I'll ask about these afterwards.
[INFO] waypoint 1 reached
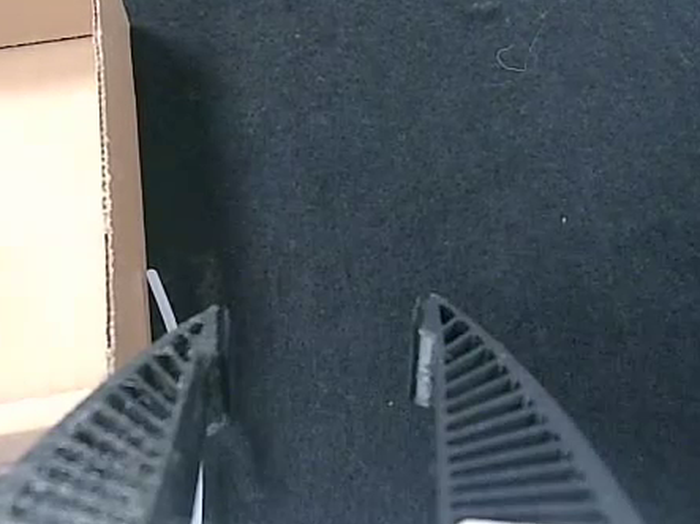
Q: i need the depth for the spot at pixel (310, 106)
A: About 23.1 cm
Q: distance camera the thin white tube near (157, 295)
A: About 20.0 cm
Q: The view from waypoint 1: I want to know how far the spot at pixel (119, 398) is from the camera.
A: About 10.6 cm
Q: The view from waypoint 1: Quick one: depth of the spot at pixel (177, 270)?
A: About 20.8 cm
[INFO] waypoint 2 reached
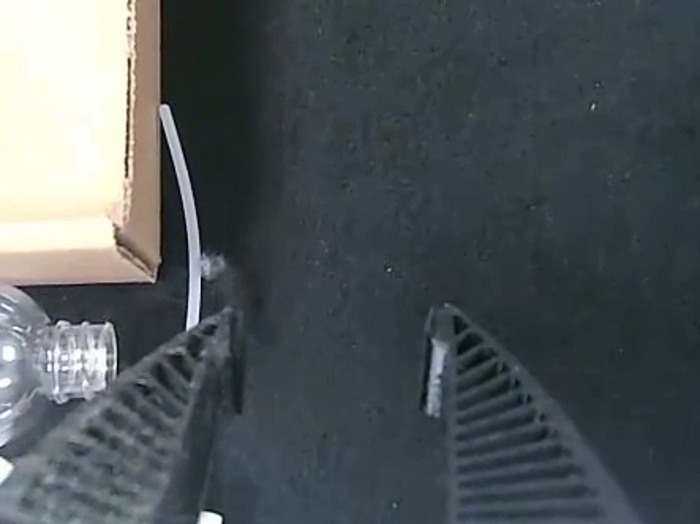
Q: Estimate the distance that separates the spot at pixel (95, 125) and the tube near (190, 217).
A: About 3.8 cm
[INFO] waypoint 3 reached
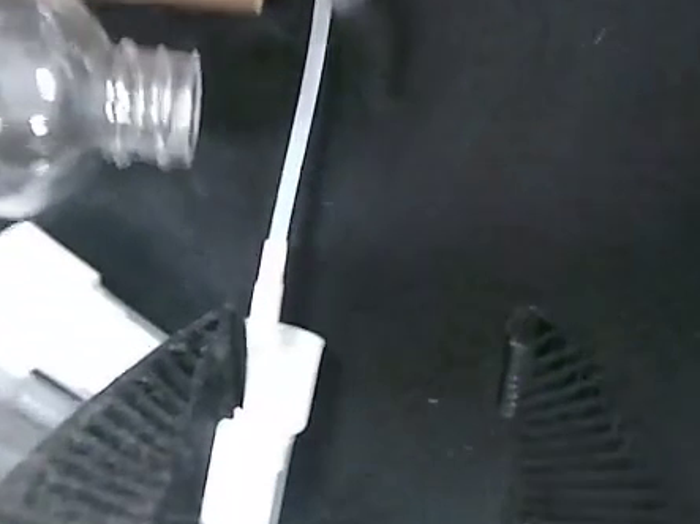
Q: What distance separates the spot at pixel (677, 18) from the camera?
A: About 13.4 cm
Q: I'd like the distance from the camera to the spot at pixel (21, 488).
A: About 9.0 cm
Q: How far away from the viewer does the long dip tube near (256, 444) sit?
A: About 12.3 cm
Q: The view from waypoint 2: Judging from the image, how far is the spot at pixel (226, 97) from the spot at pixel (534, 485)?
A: About 14.2 cm
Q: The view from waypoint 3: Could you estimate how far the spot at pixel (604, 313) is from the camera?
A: About 14.2 cm
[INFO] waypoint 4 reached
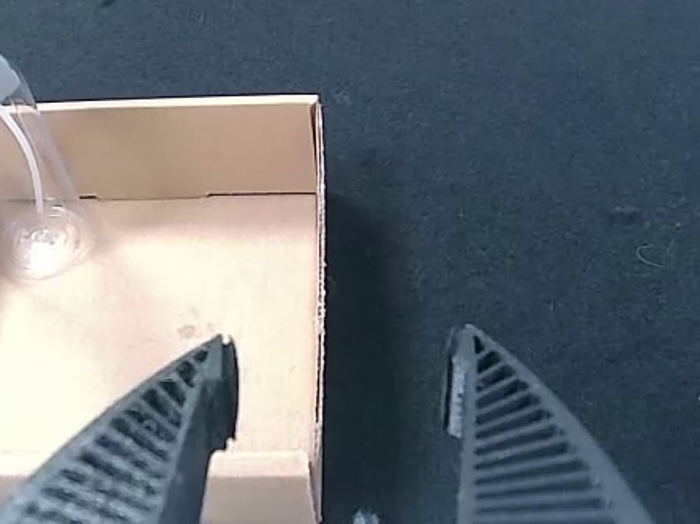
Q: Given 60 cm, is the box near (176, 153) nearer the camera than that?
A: Yes
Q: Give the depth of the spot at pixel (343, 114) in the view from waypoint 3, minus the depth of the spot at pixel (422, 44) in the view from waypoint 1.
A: -10.7 cm
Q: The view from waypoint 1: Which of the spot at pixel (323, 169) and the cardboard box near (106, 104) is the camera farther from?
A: The spot at pixel (323, 169)
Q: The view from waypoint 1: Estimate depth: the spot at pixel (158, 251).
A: About 21.0 cm
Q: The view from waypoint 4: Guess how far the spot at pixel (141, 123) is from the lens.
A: About 26.3 cm
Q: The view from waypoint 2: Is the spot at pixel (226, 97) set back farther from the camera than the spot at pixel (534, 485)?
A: Yes
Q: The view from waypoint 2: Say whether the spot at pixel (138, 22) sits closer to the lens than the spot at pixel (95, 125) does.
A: Yes
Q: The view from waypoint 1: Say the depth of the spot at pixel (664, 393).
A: About 19.6 cm
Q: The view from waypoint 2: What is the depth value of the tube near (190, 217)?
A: About 18.9 cm
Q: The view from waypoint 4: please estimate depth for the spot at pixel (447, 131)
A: About 31.6 cm
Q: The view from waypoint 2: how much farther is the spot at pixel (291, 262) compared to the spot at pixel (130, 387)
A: About 8.3 cm
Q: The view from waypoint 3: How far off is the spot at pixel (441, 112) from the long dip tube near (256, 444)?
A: About 6.9 cm
